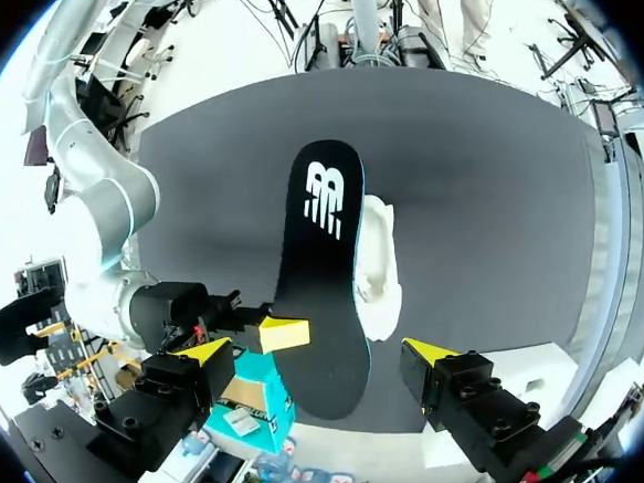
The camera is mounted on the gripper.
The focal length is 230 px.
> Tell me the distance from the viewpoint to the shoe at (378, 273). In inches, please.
15.8 in.
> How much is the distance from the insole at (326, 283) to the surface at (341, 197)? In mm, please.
Looks like 66 mm.
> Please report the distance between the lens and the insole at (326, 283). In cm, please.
It's roughly 17.6 cm from the lens.
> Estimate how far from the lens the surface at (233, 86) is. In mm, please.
Around 1331 mm.
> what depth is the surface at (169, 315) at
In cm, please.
16.6 cm, roughly.
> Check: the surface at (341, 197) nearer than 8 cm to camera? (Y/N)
N
